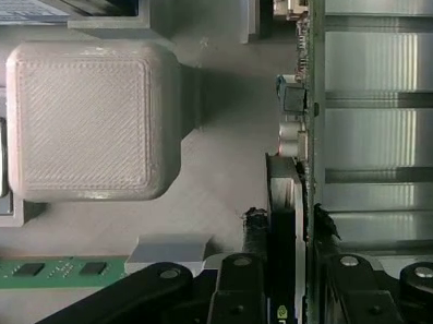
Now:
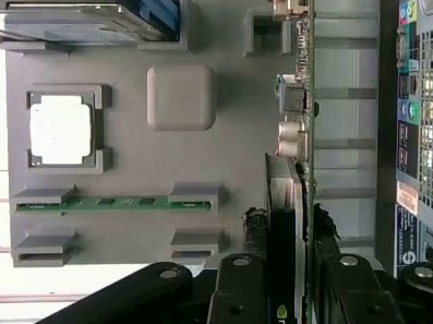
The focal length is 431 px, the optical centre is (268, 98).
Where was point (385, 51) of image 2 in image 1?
out of view
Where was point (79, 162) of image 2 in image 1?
out of view
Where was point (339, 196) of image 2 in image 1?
[382, 251]
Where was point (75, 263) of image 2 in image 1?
out of view
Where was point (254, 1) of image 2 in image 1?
out of view
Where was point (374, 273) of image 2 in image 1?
on the gripper
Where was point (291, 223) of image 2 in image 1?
on the gripper
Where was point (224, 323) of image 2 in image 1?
on the gripper
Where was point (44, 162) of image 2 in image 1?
out of view
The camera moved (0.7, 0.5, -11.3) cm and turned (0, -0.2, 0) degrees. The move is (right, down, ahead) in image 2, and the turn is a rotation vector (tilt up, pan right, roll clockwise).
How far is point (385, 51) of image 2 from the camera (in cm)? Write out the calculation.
Match in image 1: out of view, so can't triangulate
Depth ≈ 32.0 cm
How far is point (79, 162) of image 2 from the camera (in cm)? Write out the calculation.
Match in image 1: out of view, so can't triangulate
Depth ≈ 30.9 cm
